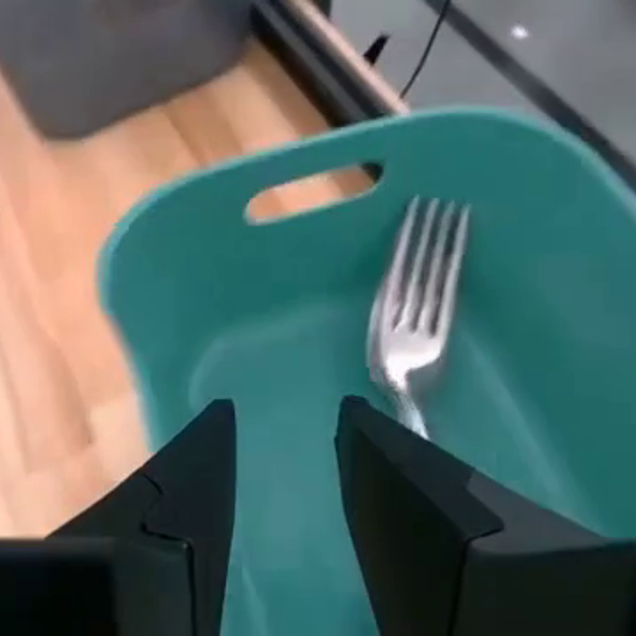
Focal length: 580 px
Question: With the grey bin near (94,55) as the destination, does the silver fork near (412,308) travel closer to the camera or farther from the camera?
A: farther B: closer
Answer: A

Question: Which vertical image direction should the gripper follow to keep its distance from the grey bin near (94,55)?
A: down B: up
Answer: A

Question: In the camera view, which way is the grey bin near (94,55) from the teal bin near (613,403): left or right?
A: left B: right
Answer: A

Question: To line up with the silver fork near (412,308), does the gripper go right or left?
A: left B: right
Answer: B

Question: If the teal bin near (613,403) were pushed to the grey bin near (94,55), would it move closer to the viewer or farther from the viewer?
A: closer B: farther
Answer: B

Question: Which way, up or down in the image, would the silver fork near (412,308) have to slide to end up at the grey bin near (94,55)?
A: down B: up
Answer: B

